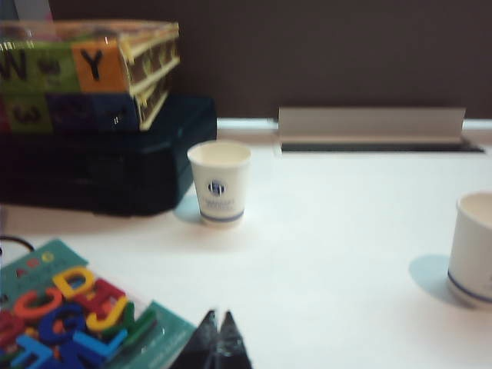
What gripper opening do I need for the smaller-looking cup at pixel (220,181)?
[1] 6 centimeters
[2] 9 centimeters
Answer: 1
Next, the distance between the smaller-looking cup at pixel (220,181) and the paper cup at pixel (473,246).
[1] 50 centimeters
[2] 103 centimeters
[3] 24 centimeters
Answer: 3
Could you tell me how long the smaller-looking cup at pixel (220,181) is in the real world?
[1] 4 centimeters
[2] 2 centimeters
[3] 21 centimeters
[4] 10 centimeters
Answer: 4
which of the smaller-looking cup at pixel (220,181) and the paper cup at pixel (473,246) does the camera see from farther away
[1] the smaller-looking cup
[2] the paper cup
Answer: 1
